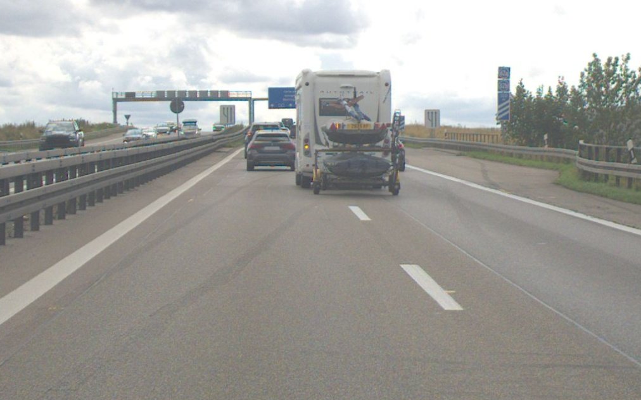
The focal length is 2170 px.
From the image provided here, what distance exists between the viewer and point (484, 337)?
1577cm

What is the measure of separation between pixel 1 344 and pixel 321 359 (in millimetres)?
2449

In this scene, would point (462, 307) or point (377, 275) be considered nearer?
point (462, 307)

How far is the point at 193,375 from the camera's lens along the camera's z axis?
1331cm

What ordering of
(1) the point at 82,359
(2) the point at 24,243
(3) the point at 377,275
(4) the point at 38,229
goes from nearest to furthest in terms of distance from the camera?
(1) the point at 82,359 → (3) the point at 377,275 → (2) the point at 24,243 → (4) the point at 38,229

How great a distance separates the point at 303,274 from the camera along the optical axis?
73.0 ft

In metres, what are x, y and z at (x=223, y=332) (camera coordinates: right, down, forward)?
(-0.71, 0.97, 15.92)

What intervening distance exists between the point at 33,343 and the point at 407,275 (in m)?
7.53

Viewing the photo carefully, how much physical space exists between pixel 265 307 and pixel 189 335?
2.35 m

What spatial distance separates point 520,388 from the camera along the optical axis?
12770mm

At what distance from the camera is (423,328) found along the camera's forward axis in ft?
53.9

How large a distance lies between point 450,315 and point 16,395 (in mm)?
5930

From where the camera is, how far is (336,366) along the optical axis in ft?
45.4

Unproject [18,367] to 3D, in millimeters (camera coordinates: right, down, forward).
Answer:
(-1895, 1044, 13616)

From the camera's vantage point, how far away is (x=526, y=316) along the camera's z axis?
57.6 feet

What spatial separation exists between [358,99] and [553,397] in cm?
3643

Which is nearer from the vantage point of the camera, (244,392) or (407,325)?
(244,392)

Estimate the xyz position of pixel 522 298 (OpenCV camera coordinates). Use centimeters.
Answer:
(179, 87, 1932)

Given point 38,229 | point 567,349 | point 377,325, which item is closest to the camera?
point 567,349

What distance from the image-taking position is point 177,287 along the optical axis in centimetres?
2018

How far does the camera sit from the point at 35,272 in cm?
2220

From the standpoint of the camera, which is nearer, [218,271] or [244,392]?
[244,392]

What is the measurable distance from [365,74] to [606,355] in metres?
37.2
